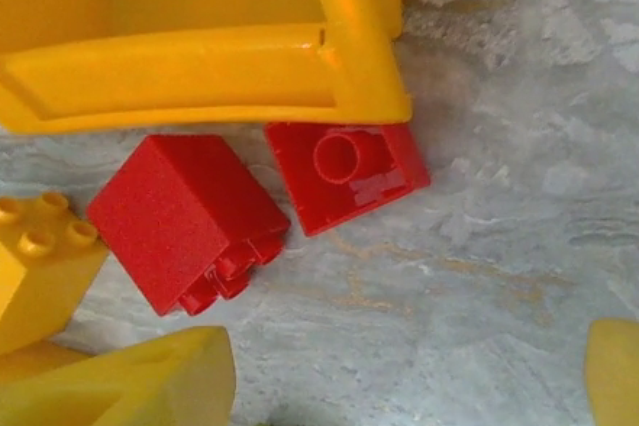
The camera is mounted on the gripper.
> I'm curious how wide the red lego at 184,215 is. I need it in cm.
4.3 centimeters
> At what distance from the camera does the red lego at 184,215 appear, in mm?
148 millimeters
